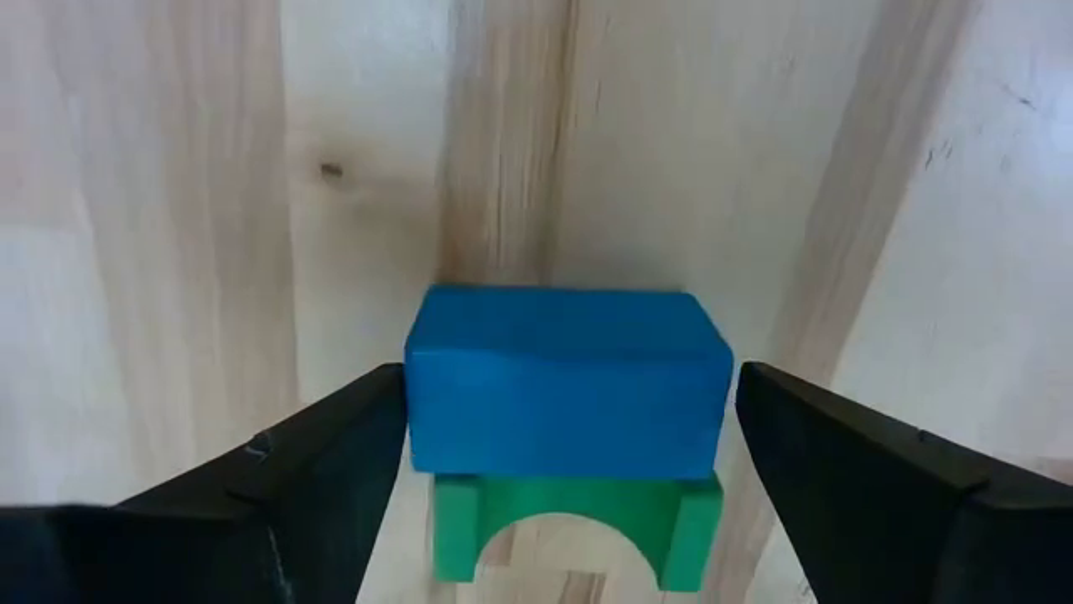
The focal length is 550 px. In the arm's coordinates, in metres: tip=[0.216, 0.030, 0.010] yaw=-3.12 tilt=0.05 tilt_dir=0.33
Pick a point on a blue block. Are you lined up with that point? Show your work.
Blue block: at (567, 383)
Spot straight below the gripper: (586, 390)
Gap right in the picture ≈ -0.004 m
Gap up in the picture ≈ 0.007 m
Picture right, in the arm's axes = (cos(yaw), sin(yaw)) = (cos(-3.12), sin(-3.12)) = (-1.000, -0.022)
Picture up, in the arm's axes = (-sin(yaw), cos(yaw)) = (0.022, -1.000)
Move = gap right * picture right + gap up * picture up = -0.004 * (-1.000, -0.022) + 0.007 * (0.022, -1.000) = (0.004, -0.007) m
Target = tip + move = (0.216, 0.030) + (0.004, -0.007) = (0.220, 0.023) m
Length of the move = sqrt(0.004^2 + (-0.007)^2) = 0.008 m
Lined up (within 0.02 m)? 0.008 < 0.02, so yes
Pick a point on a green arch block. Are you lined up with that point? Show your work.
Green arch block: at (694, 534)
Spot straight below the gripper: (586, 390)
Gap right in the picture ≈ 0.023 m
Gap up in the picture ≈ -0.031 m
Picture right, in the arm's axes = (cos(yaw), sin(yaw)) = (cos(-3.12), sin(-3.12)) = (-1.000, -0.022)
Picture up, in the arm's axes = (-sin(yaw), cos(yaw)) = (0.022, -1.000)
Move = gap right * picture right + gap up * picture up = 0.023 * (-1.000, -0.022) + (-0.031) * (0.022, -1.000) = (-0.024, 0.030) m
Target = tip + move = (0.216, 0.030) + (-0.024, 0.030) = (0.192, 0.060) m
Length of the move = sqrt((-0.024)^2 + 0.030^2) = 0.038 m
Lined up (within 0.02 m)? 0.038 >= 0.02, so no
